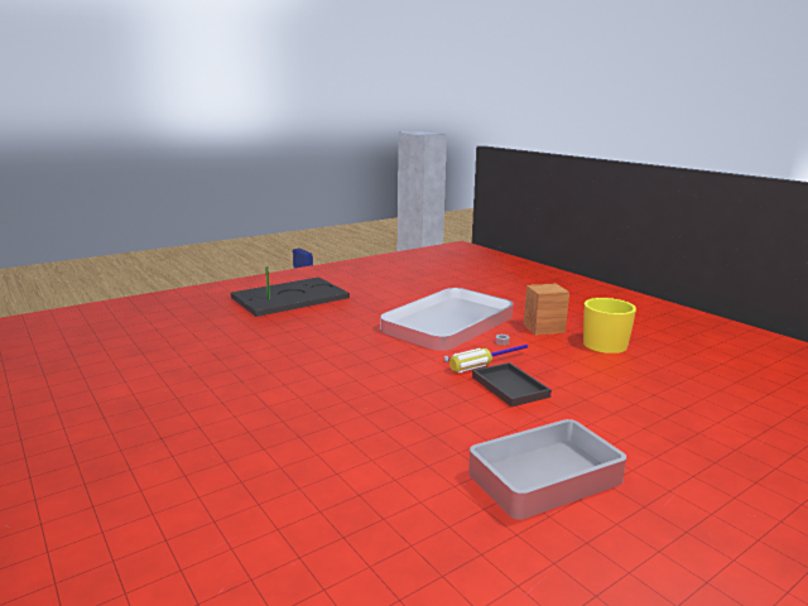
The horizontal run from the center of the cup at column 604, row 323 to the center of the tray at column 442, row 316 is 25 cm.
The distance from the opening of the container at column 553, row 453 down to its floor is 2 cm.
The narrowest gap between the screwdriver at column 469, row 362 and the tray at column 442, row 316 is 5 cm.
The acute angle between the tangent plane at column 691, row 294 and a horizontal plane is 90 deg.
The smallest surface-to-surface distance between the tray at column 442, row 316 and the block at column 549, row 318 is 3 cm.
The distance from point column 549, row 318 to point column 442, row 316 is 18 cm.
